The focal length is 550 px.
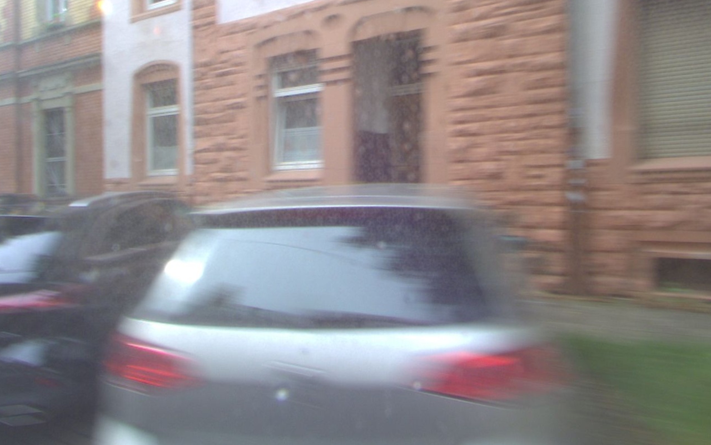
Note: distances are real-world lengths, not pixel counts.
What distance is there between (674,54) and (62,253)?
265 inches

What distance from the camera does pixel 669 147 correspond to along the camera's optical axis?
6544mm

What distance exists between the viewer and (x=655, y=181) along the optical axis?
641cm

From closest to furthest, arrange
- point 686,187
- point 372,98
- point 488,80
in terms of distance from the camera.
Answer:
point 686,187, point 488,80, point 372,98

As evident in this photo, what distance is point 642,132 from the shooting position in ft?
21.9

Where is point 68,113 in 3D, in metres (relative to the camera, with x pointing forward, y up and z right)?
(12.99, 2.51, -6.84)

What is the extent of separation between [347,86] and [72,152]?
313 inches

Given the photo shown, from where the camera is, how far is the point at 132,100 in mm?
11730

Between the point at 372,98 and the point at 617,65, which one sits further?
the point at 372,98

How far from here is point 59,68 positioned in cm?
1306

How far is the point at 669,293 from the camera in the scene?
254 inches

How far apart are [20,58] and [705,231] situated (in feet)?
50.9

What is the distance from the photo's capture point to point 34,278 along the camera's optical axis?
3096 mm

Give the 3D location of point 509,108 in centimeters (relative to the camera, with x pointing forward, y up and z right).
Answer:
(713, 145, 204)

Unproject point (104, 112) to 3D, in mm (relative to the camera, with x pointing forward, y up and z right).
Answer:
(12264, 2390, -5640)

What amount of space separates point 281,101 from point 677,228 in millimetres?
6576

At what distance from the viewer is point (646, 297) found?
654 cm

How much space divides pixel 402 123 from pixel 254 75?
2.78 meters

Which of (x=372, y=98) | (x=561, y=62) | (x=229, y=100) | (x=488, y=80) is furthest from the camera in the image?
(x=229, y=100)

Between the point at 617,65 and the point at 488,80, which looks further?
the point at 488,80

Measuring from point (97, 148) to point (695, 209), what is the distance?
38.5 feet

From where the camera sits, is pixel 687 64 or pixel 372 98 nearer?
pixel 687 64

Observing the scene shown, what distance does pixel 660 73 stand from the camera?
6535 mm
